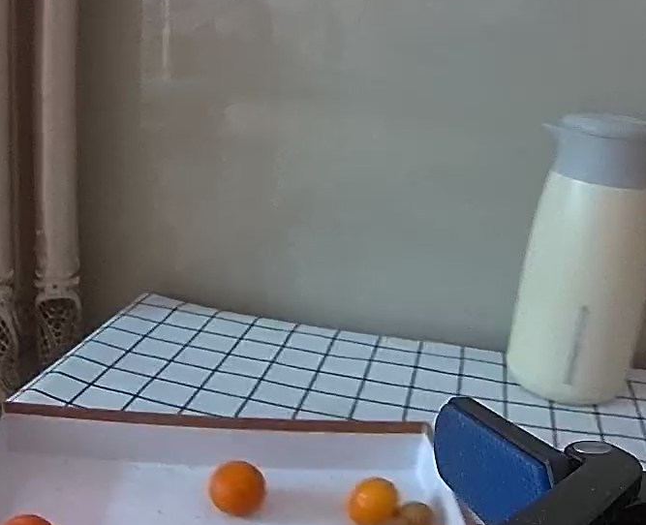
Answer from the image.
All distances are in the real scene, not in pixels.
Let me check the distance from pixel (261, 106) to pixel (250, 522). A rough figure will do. ~18 inches
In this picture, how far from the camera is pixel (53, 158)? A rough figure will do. ~30 inches
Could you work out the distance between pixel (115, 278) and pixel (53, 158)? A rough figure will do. ~7 inches
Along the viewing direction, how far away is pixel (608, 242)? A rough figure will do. ~25 inches
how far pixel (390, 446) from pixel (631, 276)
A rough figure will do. ~11 inches
